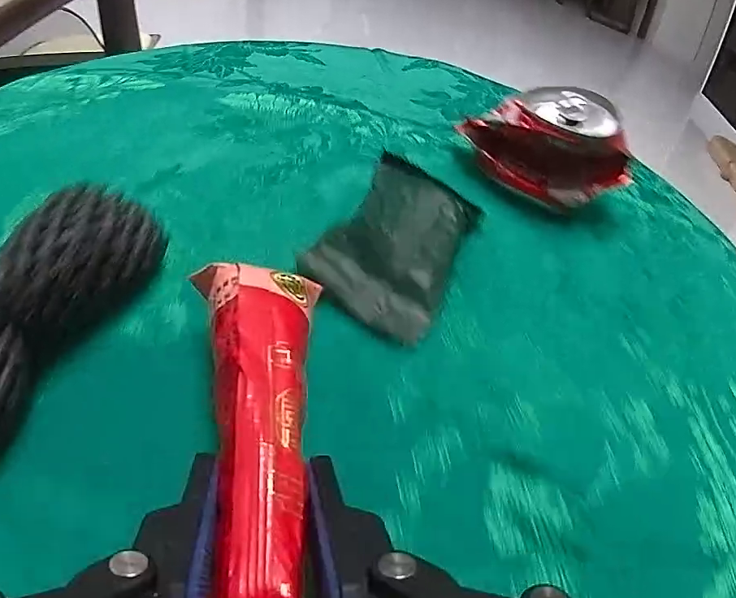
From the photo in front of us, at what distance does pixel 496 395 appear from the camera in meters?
0.166

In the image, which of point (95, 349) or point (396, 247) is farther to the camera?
point (396, 247)

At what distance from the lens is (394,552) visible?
7.6cm

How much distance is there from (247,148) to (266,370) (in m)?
0.160

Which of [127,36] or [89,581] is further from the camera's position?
[127,36]

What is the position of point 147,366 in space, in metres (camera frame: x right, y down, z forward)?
(-0.070, 0.021, 0.148)

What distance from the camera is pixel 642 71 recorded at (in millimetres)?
2372

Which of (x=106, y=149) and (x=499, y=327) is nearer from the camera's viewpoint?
(x=499, y=327)

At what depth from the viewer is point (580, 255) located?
22.9cm

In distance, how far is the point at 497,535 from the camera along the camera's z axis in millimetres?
133

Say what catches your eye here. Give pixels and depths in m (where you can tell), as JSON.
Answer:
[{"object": "crushed red drink can", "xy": [554, 140], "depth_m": 0.219}, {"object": "long red snack wrapper", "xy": [261, 425], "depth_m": 0.103}, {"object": "black ribbed foam net", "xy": [2, 335]}, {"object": "dark green plastic pouch", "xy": [391, 254], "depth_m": 0.188}, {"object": "green patterned worktop", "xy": [554, 425], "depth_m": 0.162}]

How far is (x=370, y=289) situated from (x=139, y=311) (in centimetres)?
8.3

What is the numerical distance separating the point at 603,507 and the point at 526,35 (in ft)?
8.371

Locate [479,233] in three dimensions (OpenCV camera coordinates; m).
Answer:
(0.051, -0.030, 0.223)

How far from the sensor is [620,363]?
0.188 meters

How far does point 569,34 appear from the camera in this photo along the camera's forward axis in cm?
244.6

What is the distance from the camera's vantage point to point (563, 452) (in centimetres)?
15.6

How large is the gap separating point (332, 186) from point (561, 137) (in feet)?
0.367
